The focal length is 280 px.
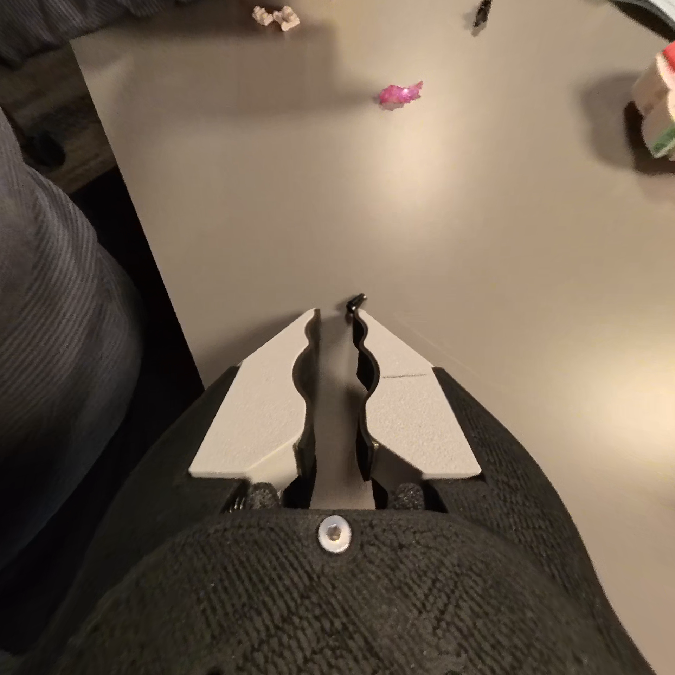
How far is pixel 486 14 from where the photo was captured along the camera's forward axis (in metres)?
0.19

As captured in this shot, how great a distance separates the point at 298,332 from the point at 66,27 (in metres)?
0.34

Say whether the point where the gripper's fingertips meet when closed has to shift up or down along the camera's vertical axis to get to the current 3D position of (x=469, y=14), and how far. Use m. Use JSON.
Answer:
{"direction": "up", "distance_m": 0.213}

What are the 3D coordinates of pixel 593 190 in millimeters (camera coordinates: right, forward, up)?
(145, 160, 83)

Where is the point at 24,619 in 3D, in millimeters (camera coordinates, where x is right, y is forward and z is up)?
(-212, 192, -191)

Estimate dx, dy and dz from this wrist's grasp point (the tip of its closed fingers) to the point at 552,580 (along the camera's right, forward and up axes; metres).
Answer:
(0.036, -0.106, -0.054)

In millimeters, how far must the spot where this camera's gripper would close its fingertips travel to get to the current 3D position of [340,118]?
140

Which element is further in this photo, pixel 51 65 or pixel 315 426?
pixel 51 65

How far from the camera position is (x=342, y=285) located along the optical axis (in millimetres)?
165

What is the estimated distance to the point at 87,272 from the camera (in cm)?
21.3

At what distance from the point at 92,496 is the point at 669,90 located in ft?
1.44

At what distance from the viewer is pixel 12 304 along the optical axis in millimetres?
157

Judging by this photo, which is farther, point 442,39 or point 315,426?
point 442,39

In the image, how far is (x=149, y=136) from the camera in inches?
8.15

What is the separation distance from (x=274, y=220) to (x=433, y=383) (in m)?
0.14

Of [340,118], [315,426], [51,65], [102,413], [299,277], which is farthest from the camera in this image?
[51,65]

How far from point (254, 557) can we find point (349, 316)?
124mm

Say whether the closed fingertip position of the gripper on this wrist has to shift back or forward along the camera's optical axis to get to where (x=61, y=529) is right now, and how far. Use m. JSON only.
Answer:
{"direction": "forward", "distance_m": 0.053}

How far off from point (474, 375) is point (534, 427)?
0.117ft

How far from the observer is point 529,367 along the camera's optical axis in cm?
14.3

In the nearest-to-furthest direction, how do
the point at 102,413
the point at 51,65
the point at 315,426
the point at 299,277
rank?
the point at 315,426
the point at 299,277
the point at 102,413
the point at 51,65

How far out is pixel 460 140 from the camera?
6.97 inches

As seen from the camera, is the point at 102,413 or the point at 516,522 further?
the point at 102,413

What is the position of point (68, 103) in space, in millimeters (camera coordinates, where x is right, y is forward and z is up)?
(-1150, 1212, 999)

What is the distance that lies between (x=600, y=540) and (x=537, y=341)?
0.293ft

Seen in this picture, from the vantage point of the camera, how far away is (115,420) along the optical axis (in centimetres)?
22.4

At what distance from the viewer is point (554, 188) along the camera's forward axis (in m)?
0.16
